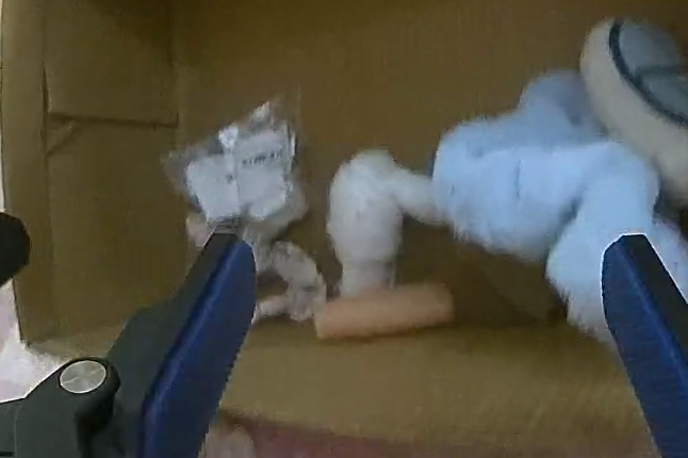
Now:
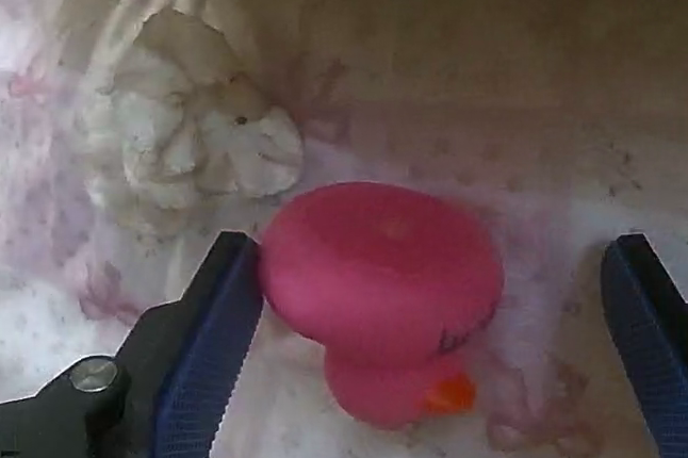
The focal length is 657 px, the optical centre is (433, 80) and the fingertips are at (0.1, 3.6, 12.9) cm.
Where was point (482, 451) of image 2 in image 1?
out of view
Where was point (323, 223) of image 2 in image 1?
out of view
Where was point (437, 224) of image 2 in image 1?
out of view
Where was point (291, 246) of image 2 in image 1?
out of view
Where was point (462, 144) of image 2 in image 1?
[331, 454]
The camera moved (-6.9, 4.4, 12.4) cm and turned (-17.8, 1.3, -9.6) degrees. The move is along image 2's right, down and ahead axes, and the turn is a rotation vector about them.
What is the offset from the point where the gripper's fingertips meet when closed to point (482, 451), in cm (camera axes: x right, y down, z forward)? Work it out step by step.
In image 1: out of view, so can't triangulate
Depth ≈ 11.8 cm
Right of the camera ≈ 1.0 cm
Down from the camera ≈ 7.5 cm
From the fingertips = (right, down, depth) - fingertips = (1.0, 7.5, 11.8) - (0.1, 3.6, 12.9) = (0.9, 3.9, -1.1) cm
Between the fingers? no
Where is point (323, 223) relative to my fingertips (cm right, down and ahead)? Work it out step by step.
In image 1: out of view, so can't triangulate
Depth ≈ 11.4 cm
Right of the camera = (x - centre x) · depth / focal length = (323 - 433) · 11.4 / 657 = -1.9 cm
Down from the camera = (y - centre y) · depth / focal length = (223 - 80) · 11.4 / 657 = 2.5 cm
From the fingertips = (right, down, depth) - fingertips = (-1.9, 2.5, 11.4) - (0.1, 3.6, 12.9) = (-2.0, -1.1, -1.5) cm
Between the fingers? maybe
